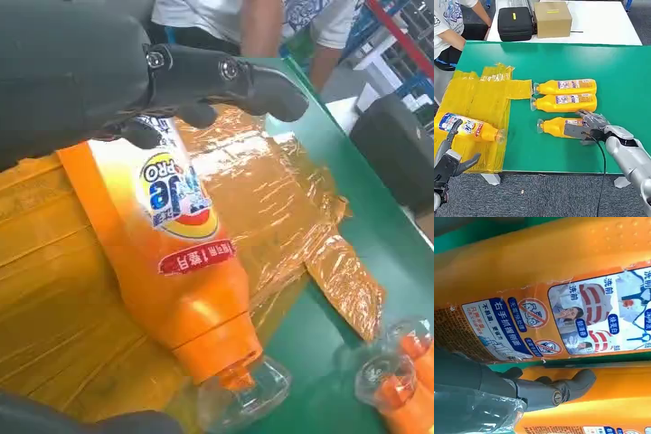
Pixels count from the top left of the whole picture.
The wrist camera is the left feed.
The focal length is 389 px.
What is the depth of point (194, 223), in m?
0.244
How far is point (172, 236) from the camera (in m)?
0.234
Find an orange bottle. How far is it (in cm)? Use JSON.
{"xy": [179, 263], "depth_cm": 22.9}
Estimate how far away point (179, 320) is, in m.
0.224
